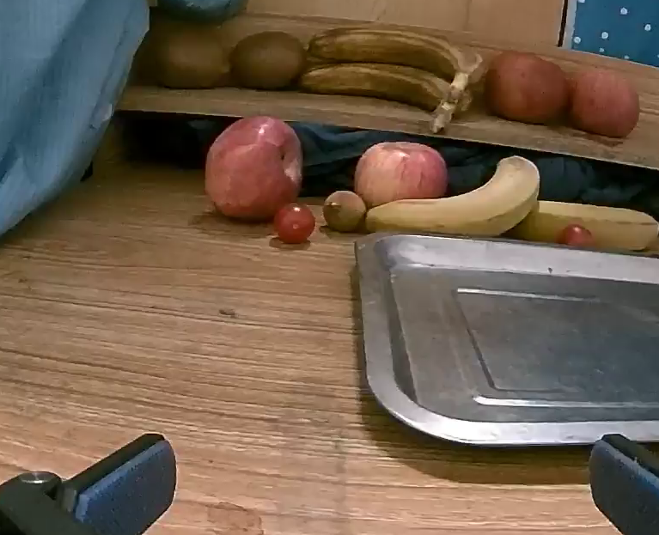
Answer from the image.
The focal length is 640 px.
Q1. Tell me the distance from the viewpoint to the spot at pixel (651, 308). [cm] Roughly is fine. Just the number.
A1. 33

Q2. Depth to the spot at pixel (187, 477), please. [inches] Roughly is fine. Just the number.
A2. 7

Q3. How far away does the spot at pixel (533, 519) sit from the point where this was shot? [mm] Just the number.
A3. 177

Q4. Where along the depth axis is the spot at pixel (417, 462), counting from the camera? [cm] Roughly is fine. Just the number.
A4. 20

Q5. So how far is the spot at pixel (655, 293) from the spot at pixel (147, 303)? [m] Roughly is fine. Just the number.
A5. 0.29

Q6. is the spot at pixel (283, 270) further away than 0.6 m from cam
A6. no

